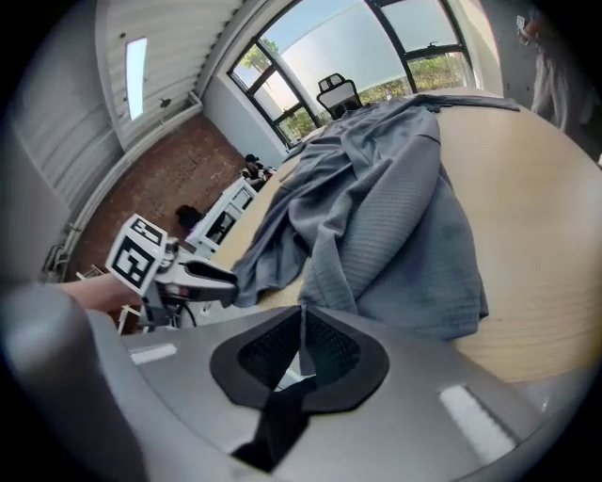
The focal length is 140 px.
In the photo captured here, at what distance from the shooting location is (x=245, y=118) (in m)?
2.152

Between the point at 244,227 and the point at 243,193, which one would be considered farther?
the point at 243,193

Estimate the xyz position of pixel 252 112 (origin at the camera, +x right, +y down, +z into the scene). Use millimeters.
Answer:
(-1016, -2386, 2078)

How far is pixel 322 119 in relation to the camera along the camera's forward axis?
6.772 feet

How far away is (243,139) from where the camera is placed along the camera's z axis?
2.641 metres

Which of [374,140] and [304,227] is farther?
[374,140]

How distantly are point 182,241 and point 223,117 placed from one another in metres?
2.727

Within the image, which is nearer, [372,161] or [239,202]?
[372,161]

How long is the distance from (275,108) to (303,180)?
9.967 ft

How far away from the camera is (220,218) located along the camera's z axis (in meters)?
2.417

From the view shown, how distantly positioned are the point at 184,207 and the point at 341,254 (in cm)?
311.1

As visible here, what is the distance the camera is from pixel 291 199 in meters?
0.273

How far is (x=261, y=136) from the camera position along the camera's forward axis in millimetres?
2459

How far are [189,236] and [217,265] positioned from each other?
1.449 meters

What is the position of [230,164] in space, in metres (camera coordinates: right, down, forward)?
(-1.771, -1.736, 2.896)

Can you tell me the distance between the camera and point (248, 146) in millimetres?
2764

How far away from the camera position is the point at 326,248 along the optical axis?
0.127m
